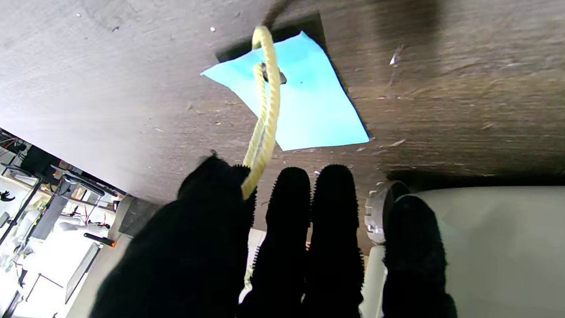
Tell me if the spot at pixel 521,218 is beyond 90 millimetres from the camera. (Y/N) -> Y.
What's the distance to the spot at pixel 450,223 from the camera position? Report lengths in millimeters. A rough figure will do. Say it as you would aloud. -> Two hundred two millimetres.
From the camera, how far is the spot at pixel 18,310? Report lengths in millimeters. A rough figure will do. Say it as you would aloud. -> Three thousand three millimetres.
Find the distance between the spot at pixel 313,85 and the camera. Report lengths in millimeters. A rough figure will do. Say it as you would aloud. -> One hundred eighty-two millimetres.
Can you tell how far the spot at pixel 97,127 is from the camera? Report lengths in millimeters. A rough figure will do. Say it as you would aloud. -> Three hundred ninety-five millimetres.
